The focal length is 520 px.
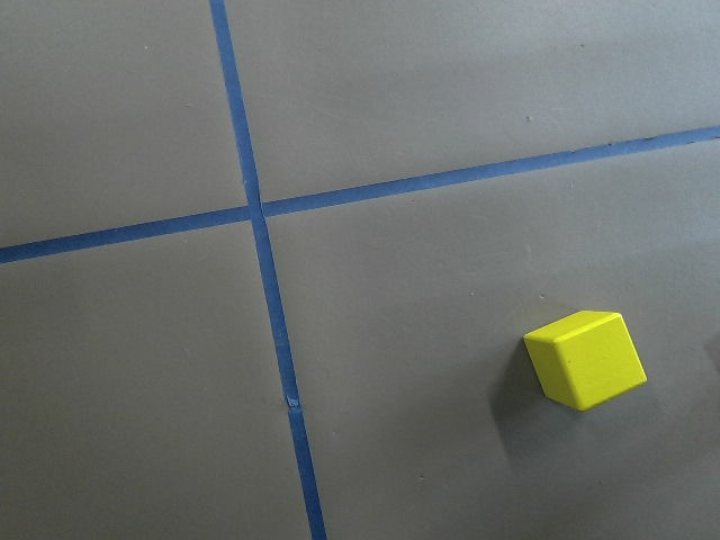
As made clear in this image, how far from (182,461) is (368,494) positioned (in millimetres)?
127

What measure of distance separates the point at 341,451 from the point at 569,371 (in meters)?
0.161

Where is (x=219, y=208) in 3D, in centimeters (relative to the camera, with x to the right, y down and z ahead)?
(-9.6, -4.3, 35.7)

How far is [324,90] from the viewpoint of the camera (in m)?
0.369

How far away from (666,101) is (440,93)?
17.9cm

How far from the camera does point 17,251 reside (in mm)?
339

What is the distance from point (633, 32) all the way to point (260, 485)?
0.433 metres

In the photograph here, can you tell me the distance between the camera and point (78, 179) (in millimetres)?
346

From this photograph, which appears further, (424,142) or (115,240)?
(424,142)

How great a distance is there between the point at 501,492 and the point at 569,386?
0.099 m

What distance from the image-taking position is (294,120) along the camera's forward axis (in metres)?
0.366

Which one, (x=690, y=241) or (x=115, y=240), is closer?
(x=115, y=240)

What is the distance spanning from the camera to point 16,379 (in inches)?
13.21

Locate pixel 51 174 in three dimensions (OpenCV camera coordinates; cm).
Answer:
(-20.4, -6.4, 34.4)

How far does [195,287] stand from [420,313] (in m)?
0.156

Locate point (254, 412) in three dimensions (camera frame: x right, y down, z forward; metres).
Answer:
(-0.071, 0.095, 0.353)

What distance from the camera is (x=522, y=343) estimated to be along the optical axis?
379mm

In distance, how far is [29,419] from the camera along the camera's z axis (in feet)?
1.100

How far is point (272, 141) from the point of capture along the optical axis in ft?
1.193

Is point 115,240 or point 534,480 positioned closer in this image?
point 115,240

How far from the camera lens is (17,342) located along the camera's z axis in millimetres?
337
